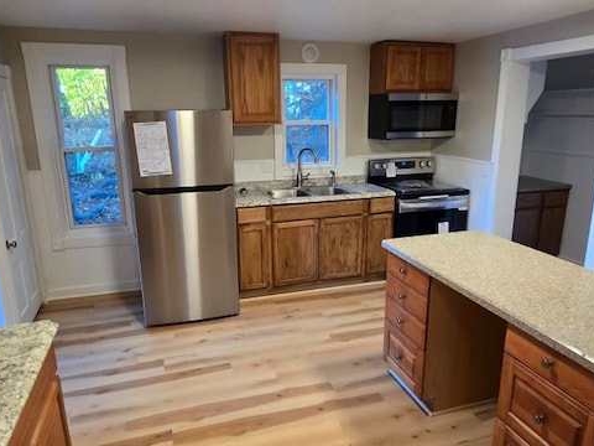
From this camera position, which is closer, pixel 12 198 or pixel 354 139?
pixel 12 198

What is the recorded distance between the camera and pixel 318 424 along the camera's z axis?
7.46 ft

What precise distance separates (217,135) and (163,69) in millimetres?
1062

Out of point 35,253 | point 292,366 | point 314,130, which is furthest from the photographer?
point 314,130

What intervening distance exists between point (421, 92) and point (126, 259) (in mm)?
3265

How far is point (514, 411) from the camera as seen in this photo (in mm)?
1681

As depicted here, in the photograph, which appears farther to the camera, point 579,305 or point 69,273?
point 69,273

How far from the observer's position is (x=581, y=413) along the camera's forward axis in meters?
1.38

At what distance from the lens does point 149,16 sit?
118 inches

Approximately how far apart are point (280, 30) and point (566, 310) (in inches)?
117

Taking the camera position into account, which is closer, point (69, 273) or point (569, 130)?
point (69, 273)

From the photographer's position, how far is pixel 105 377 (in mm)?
2676

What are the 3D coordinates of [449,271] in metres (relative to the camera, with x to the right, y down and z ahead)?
(0.71, 0.23, 2.00)

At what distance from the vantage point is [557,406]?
147 cm

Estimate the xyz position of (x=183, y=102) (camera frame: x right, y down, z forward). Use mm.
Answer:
(-1028, -1093, 3794)

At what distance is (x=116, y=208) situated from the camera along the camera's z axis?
3.86 m

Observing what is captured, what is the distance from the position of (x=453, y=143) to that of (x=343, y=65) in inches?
54.7

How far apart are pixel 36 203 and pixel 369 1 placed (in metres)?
3.10

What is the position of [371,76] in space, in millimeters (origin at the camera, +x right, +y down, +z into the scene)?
(748, -1471, 4268)

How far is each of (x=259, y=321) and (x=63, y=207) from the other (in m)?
2.01

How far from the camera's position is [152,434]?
2.20 m

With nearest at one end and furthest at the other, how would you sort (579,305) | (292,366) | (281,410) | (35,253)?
(579,305)
(281,410)
(292,366)
(35,253)

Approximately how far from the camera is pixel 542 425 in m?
1.55
